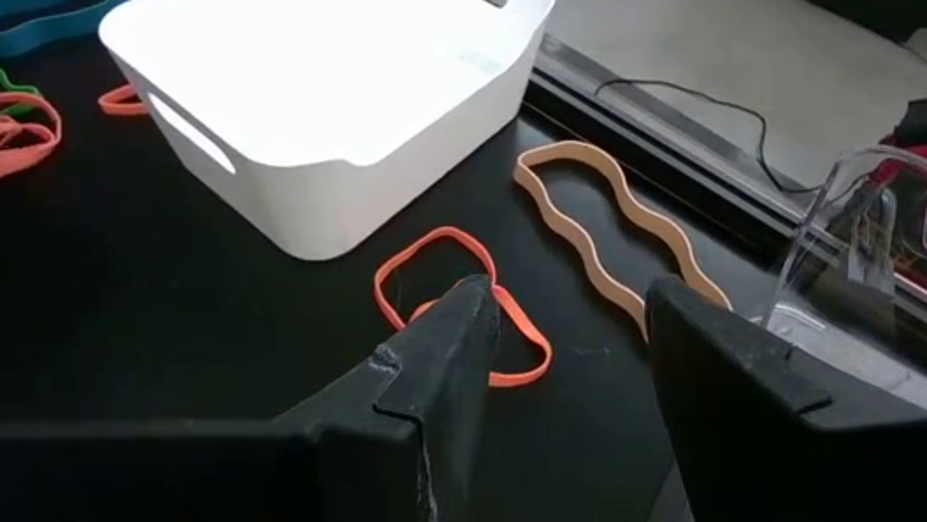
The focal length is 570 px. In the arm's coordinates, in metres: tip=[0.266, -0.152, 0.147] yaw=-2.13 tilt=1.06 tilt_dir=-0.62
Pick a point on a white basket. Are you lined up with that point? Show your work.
White basket: at (327, 71)
Where the gripper would land, going straight down: (509, 503)
Offset right in the picture ~ -0.120 m
Offset up in the picture ~ 0.233 m
Picture right, in the arm's axes = (cos(yaw), sin(yaw)) = (cos(-2.13), sin(-2.13)) = (-0.531, -0.848)
Picture up, in the arm's axes = (-sin(yaw), cos(yaw)) = (0.848, -0.531)
Move = offset right * picture right + offset up * picture up = -0.120 * (-0.531, -0.848) + 0.233 * (0.848, -0.531) = (0.261, -0.022) m
Target = tip + move = (0.266, -0.152) + (0.261, -0.022) = (0.527, -0.174) m
Distance to move = sqrt(0.261**2 + (-0.022)**2) = 0.262 m
Lined up (within 0.02 m)? 0.262 >= 0.02, so no
